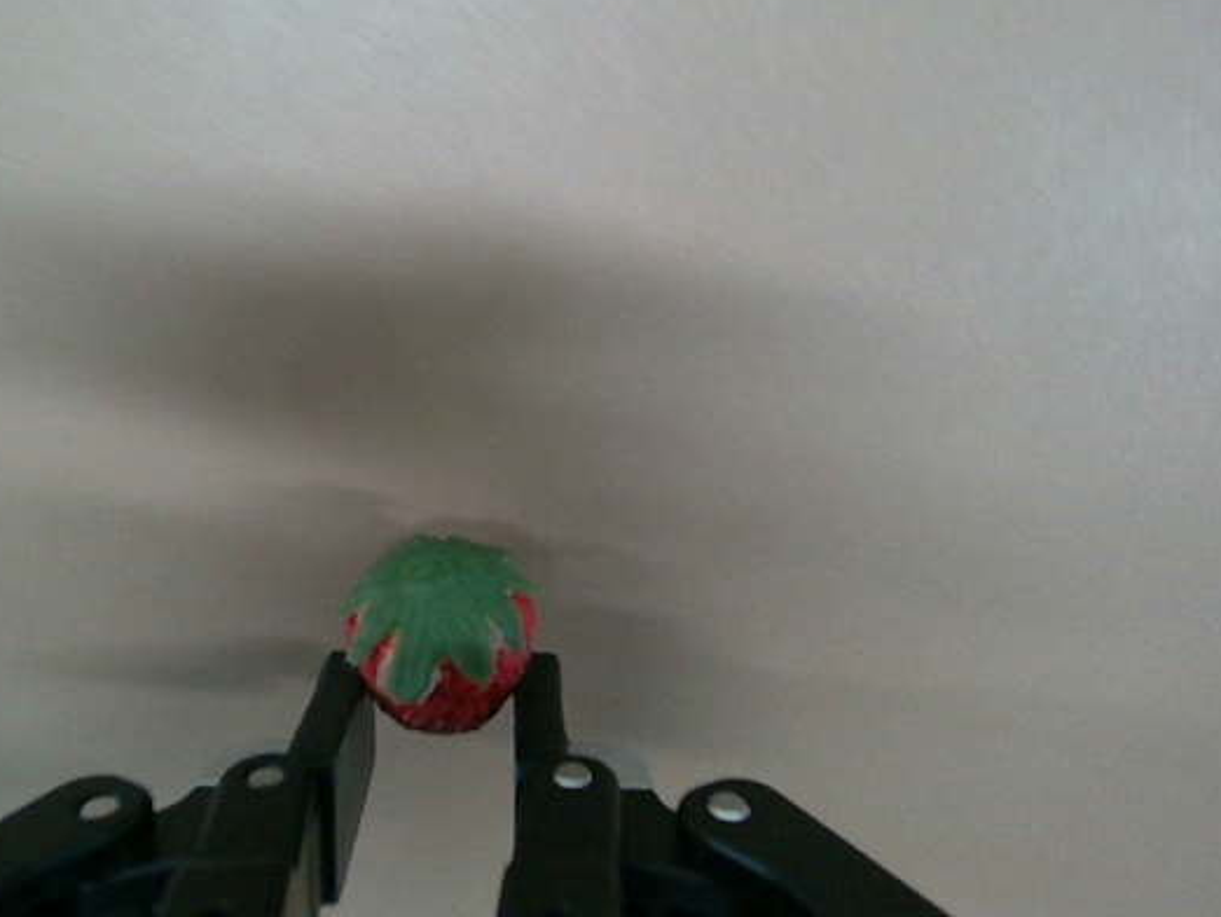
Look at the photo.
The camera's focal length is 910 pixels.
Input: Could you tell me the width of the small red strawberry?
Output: 3.0 centimetres
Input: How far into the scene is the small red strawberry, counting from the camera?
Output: 14.4 centimetres
